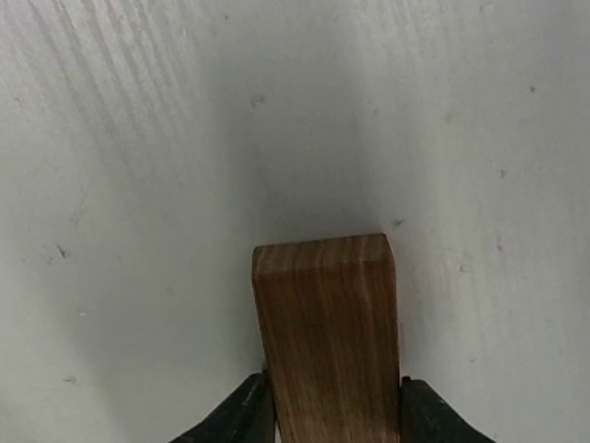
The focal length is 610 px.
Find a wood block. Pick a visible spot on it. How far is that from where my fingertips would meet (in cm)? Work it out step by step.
Where the fingertips would meet: at (335, 390), depth ≈ 14.9 cm
Wood block: at (326, 293), depth ≈ 12.6 cm
Ahead = object depth - fingertip depth = 12.6 - 14.9 = -2.3 cm
Right of the fingertips ≈ -0.2 cm
Down from the fingertips ≈ -2.3 cm
Distance = √(ahead² + right² + down²) = √((-2.3)² + (-0.2)² + (-2.3)²) = 3.3 cm
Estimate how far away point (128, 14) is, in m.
0.108
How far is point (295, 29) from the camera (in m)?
0.112
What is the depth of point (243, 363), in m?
0.151
